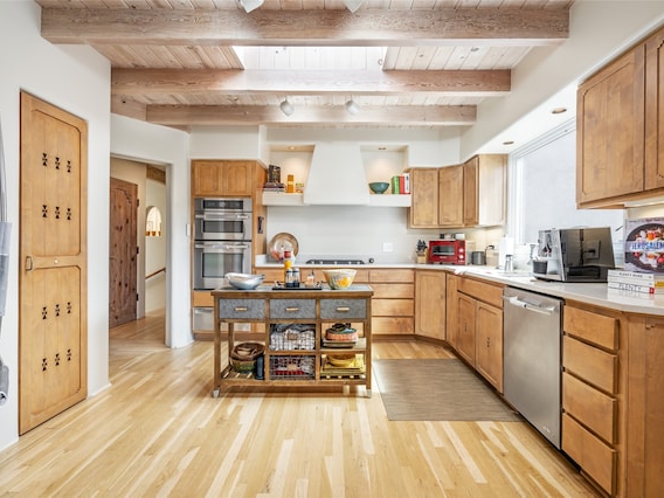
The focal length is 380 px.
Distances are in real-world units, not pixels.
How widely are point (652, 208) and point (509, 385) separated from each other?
1.42 m

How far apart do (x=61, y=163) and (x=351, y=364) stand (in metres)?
2.48

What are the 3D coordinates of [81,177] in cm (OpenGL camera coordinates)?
(-182, 52, -284)

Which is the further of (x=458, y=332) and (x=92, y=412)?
(x=458, y=332)

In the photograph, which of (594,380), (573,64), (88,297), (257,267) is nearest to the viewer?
(594,380)

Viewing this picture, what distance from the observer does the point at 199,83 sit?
3342 mm

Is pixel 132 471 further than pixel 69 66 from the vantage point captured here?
No

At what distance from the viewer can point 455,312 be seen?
401 centimetres

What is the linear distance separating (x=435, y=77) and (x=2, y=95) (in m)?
3.00

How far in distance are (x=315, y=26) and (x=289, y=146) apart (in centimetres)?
272

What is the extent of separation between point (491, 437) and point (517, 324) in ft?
2.38

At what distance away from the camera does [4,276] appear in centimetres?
129

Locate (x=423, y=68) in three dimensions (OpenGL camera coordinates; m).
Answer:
(0.78, 1.53, -3.25)

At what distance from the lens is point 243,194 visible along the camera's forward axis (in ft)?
15.0

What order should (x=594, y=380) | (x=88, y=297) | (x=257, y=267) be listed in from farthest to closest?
(x=257, y=267), (x=88, y=297), (x=594, y=380)

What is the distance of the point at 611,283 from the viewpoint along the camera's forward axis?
2079 mm

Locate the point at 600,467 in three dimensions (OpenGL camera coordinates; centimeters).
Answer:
(122, -99, -171)

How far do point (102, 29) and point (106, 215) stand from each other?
1.35m

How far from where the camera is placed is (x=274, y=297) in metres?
2.82

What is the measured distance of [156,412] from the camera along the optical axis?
268 cm

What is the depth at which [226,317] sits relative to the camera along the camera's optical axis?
2845mm

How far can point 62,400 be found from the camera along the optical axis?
266cm

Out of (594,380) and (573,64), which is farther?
(573,64)
